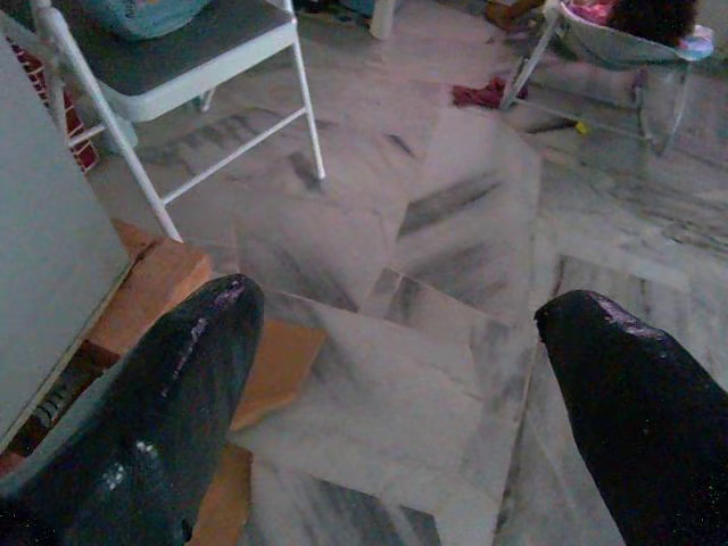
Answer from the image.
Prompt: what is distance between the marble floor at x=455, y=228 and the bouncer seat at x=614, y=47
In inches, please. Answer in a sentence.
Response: My estimate is 22.4 inches.

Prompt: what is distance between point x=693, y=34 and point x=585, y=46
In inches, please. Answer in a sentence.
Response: My estimate is 9.0 inches.

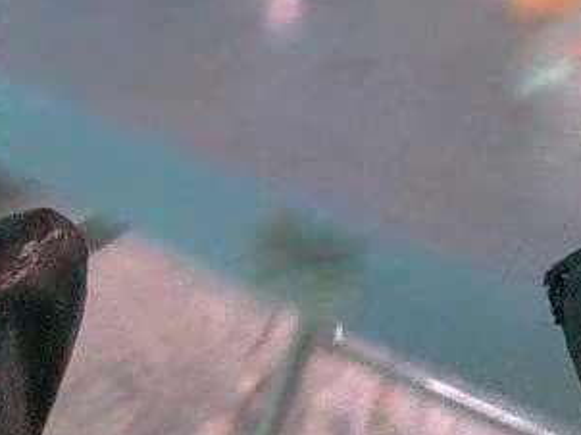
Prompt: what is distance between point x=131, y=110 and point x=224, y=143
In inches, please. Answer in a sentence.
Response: My estimate is 1.5 inches.

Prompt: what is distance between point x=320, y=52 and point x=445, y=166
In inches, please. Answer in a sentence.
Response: My estimate is 3.4 inches.

